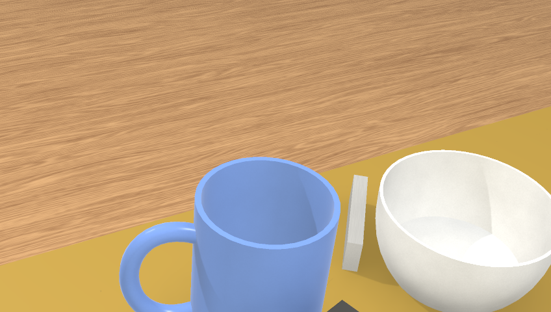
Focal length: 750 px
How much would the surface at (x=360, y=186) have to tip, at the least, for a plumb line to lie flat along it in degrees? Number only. 90
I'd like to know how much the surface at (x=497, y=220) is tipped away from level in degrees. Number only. 68
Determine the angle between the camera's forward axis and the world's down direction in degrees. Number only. 55
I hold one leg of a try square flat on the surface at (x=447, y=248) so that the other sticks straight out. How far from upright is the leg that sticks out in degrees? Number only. 0
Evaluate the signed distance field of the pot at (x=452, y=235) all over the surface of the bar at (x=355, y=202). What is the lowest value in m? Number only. 0.007
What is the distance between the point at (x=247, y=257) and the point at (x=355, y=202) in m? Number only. 0.165
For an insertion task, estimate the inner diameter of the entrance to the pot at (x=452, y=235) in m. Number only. 0.106
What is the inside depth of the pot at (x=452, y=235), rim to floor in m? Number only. 0.047
